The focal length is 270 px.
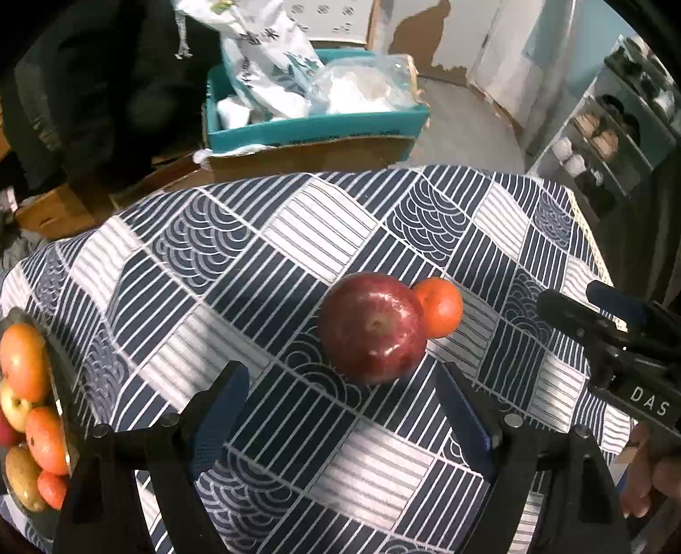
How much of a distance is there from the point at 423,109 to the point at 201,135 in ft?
1.63

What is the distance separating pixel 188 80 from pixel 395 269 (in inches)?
18.23

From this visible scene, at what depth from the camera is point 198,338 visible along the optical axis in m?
0.17

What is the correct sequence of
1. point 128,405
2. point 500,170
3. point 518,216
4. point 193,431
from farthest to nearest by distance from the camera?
point 500,170 → point 518,216 → point 128,405 → point 193,431

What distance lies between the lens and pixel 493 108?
121.5 centimetres

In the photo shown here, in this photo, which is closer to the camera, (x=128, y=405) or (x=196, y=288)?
(x=128, y=405)

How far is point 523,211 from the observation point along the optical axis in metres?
0.28

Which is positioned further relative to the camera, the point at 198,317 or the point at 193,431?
the point at 198,317

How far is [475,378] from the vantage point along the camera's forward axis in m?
0.20

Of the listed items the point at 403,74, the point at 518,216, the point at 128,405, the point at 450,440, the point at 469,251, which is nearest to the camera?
the point at 128,405

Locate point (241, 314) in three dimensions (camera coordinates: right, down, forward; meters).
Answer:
(-0.074, 0.027, 0.193)

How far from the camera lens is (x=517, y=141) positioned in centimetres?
109.6

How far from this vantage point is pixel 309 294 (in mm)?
211

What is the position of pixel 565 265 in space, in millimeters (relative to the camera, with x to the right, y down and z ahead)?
(285, -18, 258)

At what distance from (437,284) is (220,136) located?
1.049 feet

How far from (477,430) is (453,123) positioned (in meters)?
1.32

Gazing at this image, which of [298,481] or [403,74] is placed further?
[403,74]

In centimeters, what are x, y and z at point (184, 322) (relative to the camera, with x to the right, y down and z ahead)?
(-11.6, 3.2, 17.6)

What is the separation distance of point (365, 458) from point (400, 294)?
0.12m

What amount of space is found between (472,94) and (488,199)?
1.59 meters

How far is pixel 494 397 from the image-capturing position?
19.4 centimetres

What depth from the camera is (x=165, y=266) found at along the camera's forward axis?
0.19 m

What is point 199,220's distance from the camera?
207 mm
